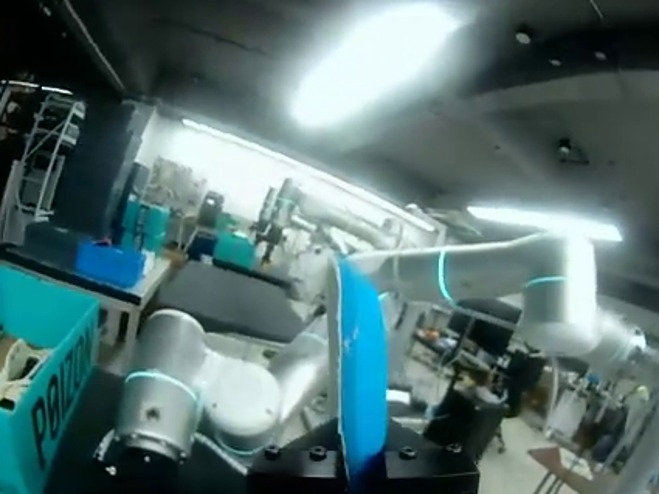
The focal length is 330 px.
What's the depth to the insole at x=358, y=384? (Unit: cm)
9
What's the depth to the spot at pixel x=467, y=198? (Unit: cm)
589
What's the depth to the spot at pixel x=143, y=234? (Unit: cm)
174
What's the depth to the spot at pixel x=98, y=389? (Unit: cm)
48
